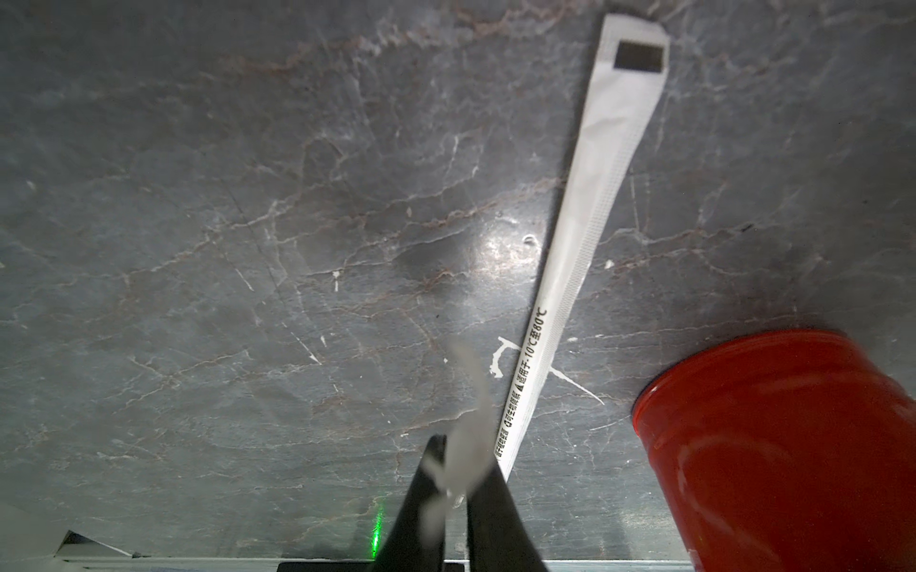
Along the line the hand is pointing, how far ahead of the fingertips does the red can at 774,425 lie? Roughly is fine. 1 cm
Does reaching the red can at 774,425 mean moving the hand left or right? Right
